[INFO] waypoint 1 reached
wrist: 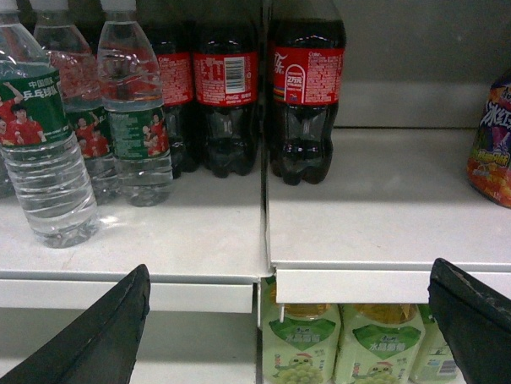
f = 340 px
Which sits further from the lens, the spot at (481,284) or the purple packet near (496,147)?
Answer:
The purple packet near (496,147)
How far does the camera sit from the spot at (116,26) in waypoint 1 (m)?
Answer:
0.323 m
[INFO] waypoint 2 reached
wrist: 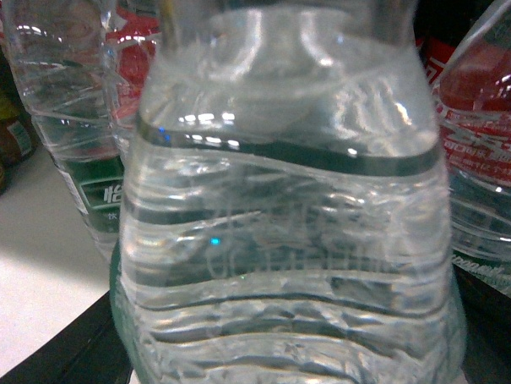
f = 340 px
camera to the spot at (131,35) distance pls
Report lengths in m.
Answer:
0.125 m
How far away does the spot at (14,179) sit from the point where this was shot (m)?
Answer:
0.355 m
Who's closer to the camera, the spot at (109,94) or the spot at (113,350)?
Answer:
The spot at (113,350)
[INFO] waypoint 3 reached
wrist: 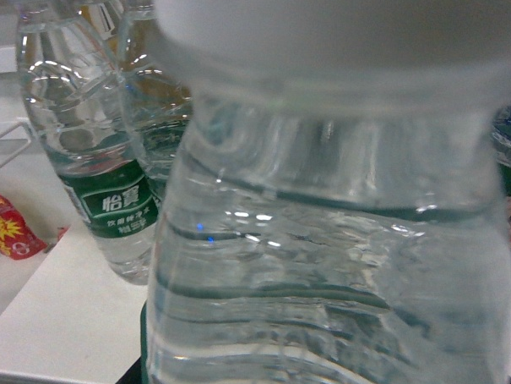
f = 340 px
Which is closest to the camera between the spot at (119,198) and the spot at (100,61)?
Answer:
The spot at (100,61)
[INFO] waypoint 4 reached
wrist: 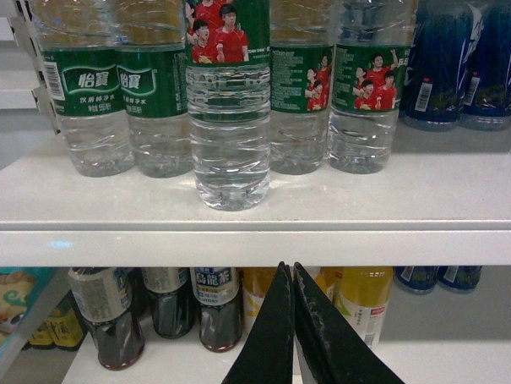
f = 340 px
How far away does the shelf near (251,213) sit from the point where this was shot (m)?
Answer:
0.275 m
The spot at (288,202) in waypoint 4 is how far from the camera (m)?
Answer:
0.292 m
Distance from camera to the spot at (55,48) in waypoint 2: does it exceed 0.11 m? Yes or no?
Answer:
Yes
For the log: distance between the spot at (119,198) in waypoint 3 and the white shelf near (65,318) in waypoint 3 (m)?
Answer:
0.124 m
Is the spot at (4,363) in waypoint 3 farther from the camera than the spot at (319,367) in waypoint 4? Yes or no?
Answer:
Yes
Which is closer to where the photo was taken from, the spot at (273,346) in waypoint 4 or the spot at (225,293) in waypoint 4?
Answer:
The spot at (273,346) in waypoint 4
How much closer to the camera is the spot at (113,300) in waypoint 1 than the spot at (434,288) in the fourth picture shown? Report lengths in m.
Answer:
0.525 m
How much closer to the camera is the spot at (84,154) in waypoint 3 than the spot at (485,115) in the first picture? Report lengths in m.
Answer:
0.186 m
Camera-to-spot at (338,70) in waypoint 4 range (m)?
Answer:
0.305 m
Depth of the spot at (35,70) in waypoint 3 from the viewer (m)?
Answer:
0.180 m
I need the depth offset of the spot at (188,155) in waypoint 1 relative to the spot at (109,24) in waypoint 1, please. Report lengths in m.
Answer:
0.127 m
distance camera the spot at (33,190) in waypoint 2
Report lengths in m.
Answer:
0.341 m
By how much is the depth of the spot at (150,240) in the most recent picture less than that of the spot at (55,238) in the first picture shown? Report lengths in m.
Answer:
0.063 m
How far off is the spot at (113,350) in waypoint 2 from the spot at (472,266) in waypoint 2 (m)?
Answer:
0.111 m
